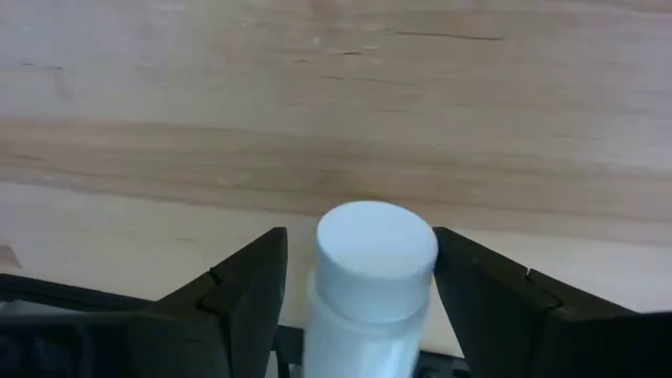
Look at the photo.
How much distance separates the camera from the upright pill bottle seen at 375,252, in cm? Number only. 9.3
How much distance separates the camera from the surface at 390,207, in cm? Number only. 10.6
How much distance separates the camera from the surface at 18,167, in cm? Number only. 14.5
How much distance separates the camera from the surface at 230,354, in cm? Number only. 6.3
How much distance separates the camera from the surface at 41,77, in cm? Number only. 12.0
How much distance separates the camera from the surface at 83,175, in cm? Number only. 14.0
